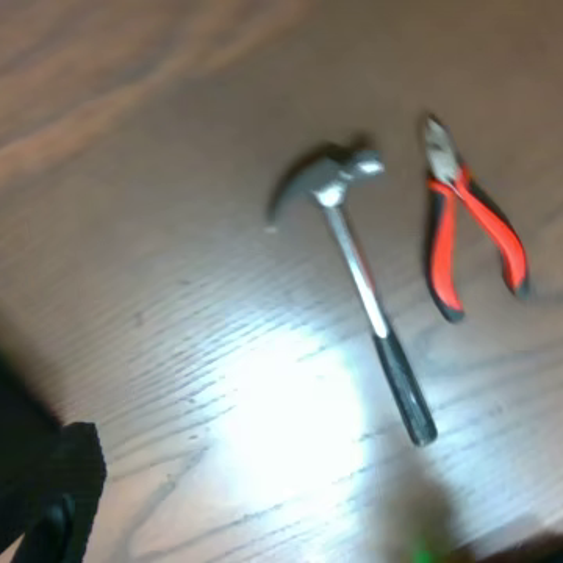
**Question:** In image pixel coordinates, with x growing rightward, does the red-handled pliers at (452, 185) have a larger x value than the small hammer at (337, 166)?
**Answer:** Yes

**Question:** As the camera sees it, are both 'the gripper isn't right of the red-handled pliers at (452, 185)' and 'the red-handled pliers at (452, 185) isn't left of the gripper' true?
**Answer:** Yes

